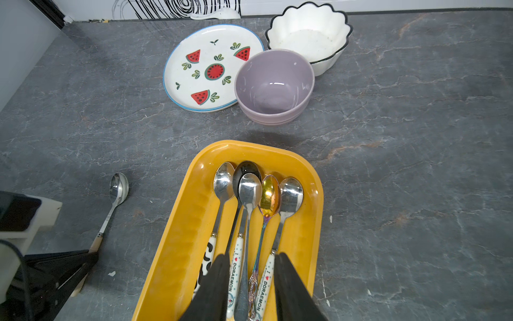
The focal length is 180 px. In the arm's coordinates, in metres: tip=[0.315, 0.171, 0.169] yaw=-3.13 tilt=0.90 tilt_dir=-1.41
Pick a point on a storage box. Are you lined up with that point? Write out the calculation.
Storage box: pixel (177, 236)
Where the gripper would land, going straight down: (272, 253)
Error right in the image ≈ -0.114 m
Error up in the image ≈ 0.016 m
Image right, in the arm's axes = (cos(yaw), sin(yaw)) = (cos(-3.13), sin(-3.13)) = (-1.000, -0.012)
Image up, in the arm's axes = (-sin(yaw), cos(yaw)) = (0.012, -1.000)
Move = error right × image right + error up × image up = -0.114 × (-1.000, -0.012) + 0.016 × (0.012, -1.000) = (0.114, -0.015) m
New position = tip + move = (0.315, 0.171) + (0.114, -0.015) = (0.429, 0.156) m
Length of the move = √(0.114² + (-0.015)²) = 0.115 m
Lined up (within 0.02 m)? 0.115 ≥ 0.02, so no
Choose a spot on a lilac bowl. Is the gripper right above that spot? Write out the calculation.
Lilac bowl: pixel (273, 84)
Where the gripper would land, going straight down: (272, 253)
Error right in the image ≈ 0.012 m
Error up in the image ≈ 0.239 m
Image right, in the arm's axes = (cos(yaw), sin(yaw)) = (cos(-3.13), sin(-3.13)) = (-1.000, -0.012)
Image up, in the arm's axes = (-sin(yaw), cos(yaw)) = (0.012, -1.000)
Move = error right × image right + error up × image up = 0.012 × (-1.000, -0.012) + 0.239 × (0.012, -1.000) = (-0.009, -0.239) m
New position = tip + move = (0.315, 0.171) + (-0.009, -0.239) = (0.306, -0.068) m
Length of the move = √((-0.009)² + (-0.239)²) = 0.239 m
Lined up (within 0.02 m)? 0.239 ≥ 0.02, so no
